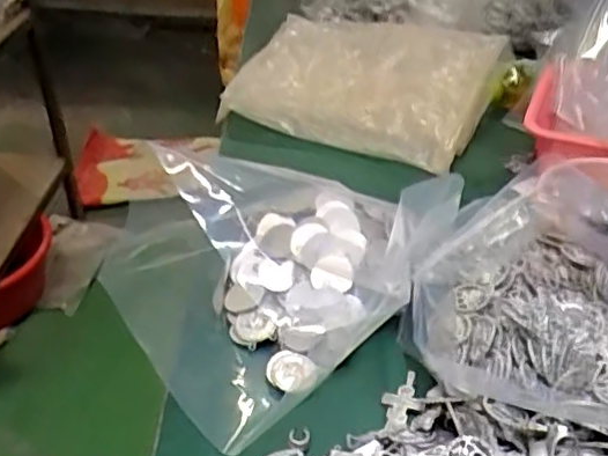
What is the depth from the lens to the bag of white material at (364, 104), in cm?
94.3
